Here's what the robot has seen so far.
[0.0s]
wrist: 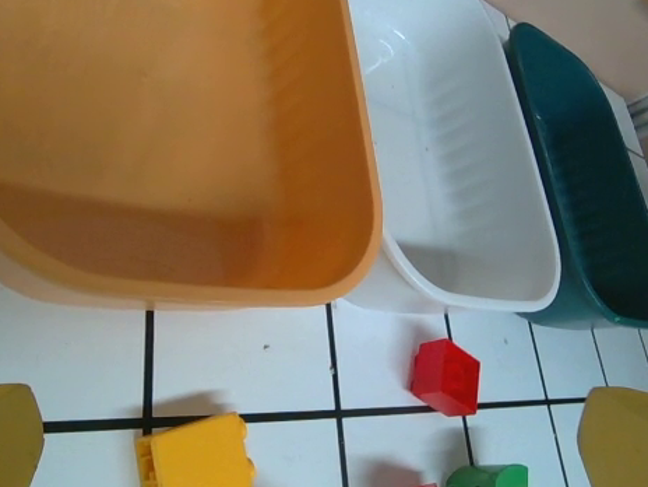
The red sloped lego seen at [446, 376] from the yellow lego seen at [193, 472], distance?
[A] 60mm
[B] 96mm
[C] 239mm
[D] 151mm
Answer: D
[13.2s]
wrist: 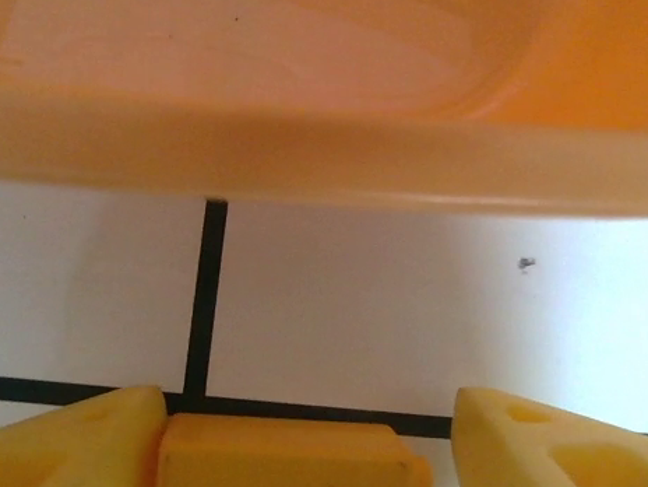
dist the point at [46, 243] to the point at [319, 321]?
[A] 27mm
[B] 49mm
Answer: B
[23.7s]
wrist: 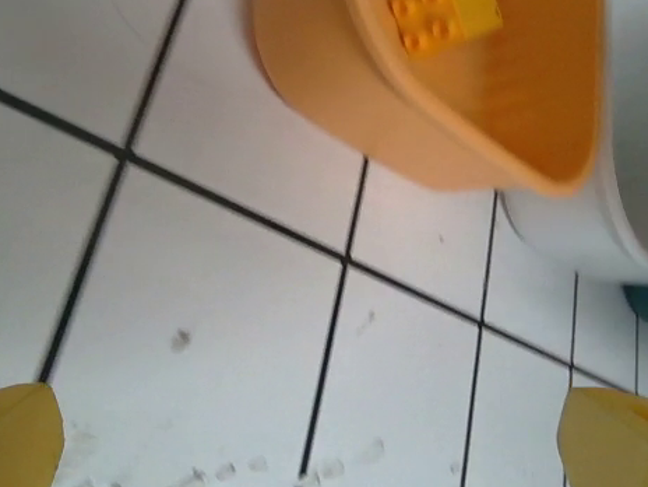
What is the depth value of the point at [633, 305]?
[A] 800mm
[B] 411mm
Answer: B
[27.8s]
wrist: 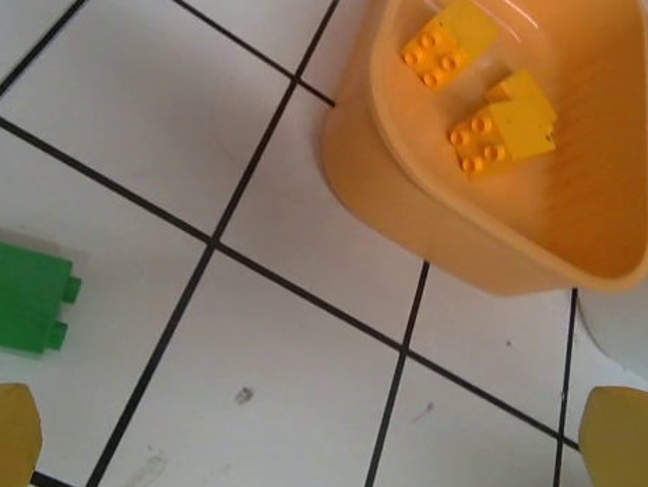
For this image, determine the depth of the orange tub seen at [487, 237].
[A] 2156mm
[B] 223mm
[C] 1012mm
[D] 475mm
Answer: B
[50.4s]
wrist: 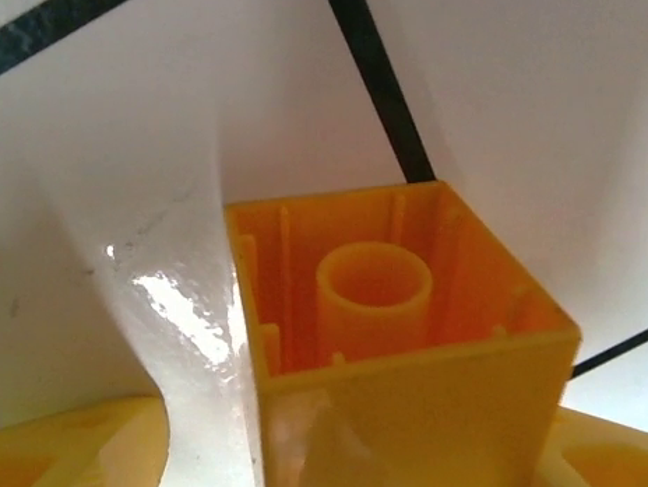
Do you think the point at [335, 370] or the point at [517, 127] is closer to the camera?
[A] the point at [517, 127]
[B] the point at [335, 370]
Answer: B
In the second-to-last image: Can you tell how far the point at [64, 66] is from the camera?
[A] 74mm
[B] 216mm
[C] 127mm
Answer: B
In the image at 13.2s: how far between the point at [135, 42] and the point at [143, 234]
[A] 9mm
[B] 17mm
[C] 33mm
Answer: C
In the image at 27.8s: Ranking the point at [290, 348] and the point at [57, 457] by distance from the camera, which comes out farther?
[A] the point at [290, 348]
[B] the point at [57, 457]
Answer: A
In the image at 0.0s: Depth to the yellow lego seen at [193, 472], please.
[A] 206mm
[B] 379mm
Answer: A
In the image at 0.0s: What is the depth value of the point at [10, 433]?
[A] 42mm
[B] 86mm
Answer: B
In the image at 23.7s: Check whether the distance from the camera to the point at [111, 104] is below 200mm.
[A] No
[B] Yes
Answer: B
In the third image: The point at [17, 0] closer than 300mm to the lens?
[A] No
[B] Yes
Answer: B
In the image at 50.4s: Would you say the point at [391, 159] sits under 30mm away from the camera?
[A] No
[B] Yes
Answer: A
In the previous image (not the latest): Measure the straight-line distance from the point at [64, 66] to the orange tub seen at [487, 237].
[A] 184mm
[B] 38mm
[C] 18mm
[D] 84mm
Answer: A
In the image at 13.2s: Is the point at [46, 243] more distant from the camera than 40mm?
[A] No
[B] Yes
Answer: B
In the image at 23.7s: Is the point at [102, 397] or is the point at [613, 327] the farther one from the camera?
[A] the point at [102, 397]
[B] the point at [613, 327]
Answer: B
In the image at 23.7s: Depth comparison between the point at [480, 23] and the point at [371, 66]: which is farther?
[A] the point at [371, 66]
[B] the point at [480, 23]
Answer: B
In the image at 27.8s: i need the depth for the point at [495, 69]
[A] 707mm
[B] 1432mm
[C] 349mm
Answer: C
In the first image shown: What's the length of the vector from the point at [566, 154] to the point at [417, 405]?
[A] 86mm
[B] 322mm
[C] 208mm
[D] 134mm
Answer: B
